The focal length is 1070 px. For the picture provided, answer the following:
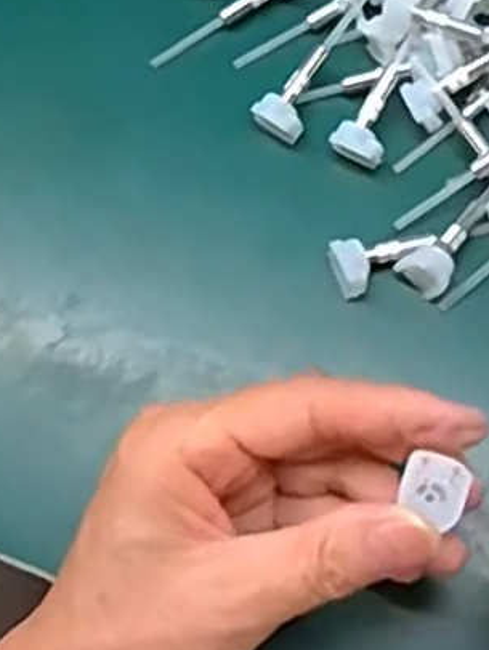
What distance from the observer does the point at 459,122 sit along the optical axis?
14.46 inches

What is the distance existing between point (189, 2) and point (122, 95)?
4.6 centimetres

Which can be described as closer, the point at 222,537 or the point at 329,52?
the point at 222,537

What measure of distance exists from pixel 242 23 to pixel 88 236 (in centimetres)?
10.1

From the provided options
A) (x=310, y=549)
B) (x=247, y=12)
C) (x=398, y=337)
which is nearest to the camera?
(x=310, y=549)

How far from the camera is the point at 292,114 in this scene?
0.373m

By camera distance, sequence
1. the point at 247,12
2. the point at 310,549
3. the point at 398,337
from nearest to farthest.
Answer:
1. the point at 310,549
2. the point at 398,337
3. the point at 247,12

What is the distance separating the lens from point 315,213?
375mm

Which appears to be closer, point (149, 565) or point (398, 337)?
point (149, 565)

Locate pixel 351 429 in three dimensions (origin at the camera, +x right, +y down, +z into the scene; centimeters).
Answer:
(2.8, 2.7, 28.3)

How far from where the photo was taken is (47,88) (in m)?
0.400

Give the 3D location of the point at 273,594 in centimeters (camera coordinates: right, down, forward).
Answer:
(0.8, 6.6, 27.7)

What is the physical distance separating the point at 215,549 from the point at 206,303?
10.7 cm

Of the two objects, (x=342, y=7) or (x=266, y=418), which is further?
(x=342, y=7)

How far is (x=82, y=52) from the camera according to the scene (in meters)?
0.405

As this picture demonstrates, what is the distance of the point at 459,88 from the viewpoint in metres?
0.368

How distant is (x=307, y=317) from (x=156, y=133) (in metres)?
0.089

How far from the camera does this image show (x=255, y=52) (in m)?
0.394

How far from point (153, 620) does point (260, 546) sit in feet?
0.104

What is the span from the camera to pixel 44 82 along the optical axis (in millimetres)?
401

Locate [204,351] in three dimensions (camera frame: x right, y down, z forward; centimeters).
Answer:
(-1.3, 0.8, 36.5)

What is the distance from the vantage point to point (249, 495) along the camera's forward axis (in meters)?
0.308

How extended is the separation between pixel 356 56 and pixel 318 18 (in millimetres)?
21
